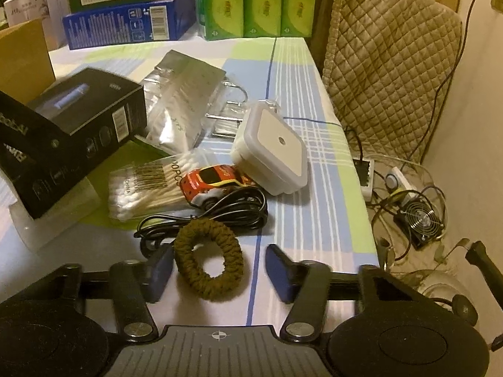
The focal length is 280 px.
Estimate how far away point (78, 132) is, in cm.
16.4
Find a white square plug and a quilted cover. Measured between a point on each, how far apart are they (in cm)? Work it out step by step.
White square plug: pixel (271, 149), depth ≈ 20.6 cm
Quilted cover: pixel (385, 58), depth ≈ 56.4 cm
Difference across the image ≈ 49.3 cm
Depth difference = 56.4 - 20.6 = 35.8 cm
Distance = √(difference across the image² + depth difference²) = √(49.3² + 35.8²) = 60.9 cm
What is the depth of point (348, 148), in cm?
27.8
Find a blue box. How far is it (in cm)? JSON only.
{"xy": [131, 21], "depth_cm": 49.0}
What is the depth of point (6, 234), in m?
0.201
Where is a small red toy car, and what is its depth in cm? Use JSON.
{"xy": [214, 180], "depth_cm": 19.8}
